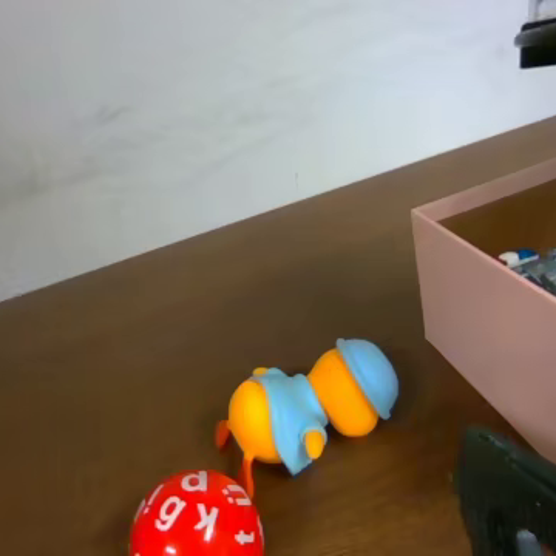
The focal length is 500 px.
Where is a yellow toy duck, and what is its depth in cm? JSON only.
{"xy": [286, 406], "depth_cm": 28.7}
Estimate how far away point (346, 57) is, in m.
0.566
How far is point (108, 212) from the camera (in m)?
0.609
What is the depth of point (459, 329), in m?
0.300
